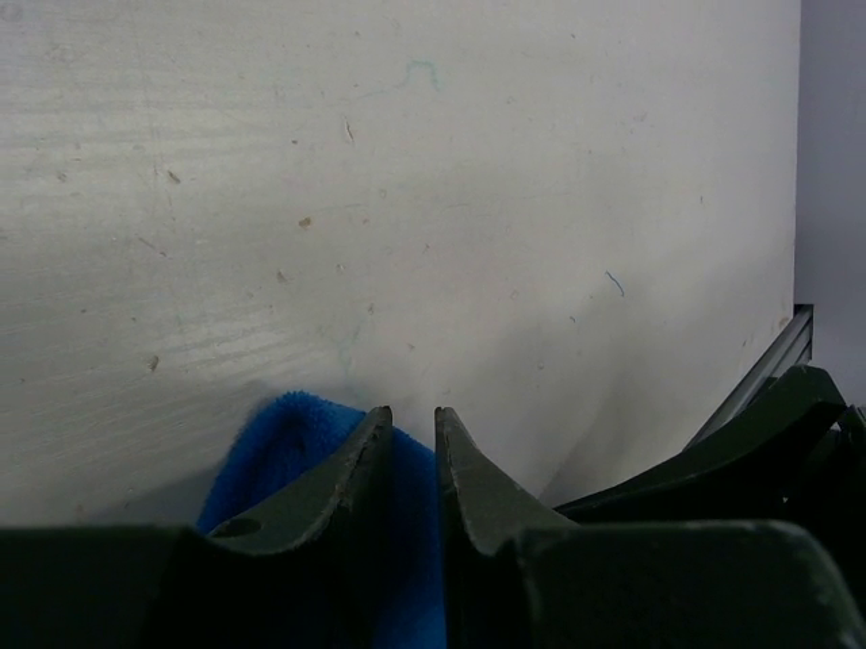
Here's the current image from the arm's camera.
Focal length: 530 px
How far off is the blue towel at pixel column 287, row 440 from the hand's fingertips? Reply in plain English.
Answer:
The blue towel at pixel column 287, row 440 is 0.035m away.
